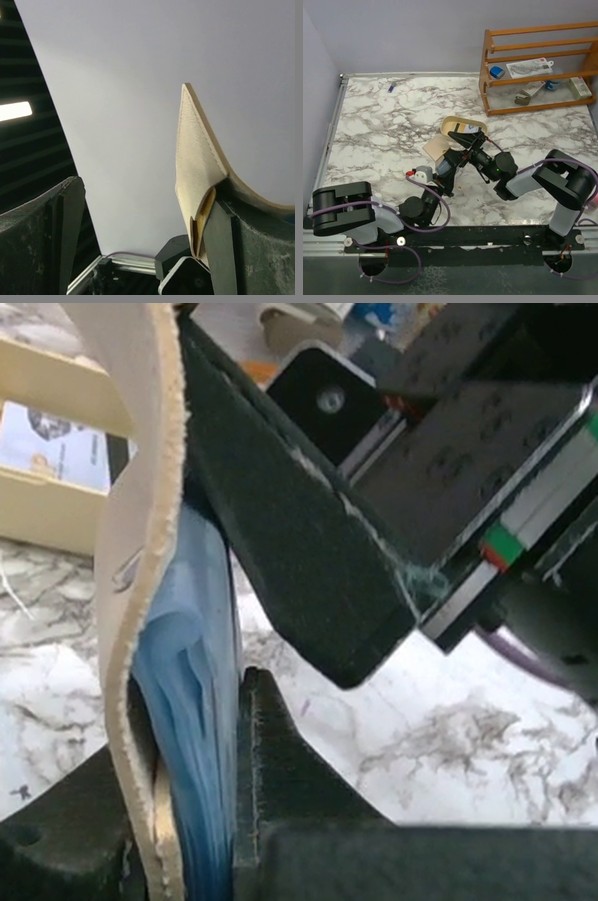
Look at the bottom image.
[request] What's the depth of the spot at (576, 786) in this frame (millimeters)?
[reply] Close to 446 mm.
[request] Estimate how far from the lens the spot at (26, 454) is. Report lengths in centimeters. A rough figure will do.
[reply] It's 37 cm away.
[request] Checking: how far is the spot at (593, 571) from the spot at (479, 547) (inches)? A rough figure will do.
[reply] I get 2 in.
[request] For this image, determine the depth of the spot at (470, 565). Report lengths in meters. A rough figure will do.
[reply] It's about 0.13 m away.
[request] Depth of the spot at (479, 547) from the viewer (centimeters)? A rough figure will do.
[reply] Roughly 13 cm from the viewpoint.
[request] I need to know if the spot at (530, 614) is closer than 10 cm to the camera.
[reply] Nope.
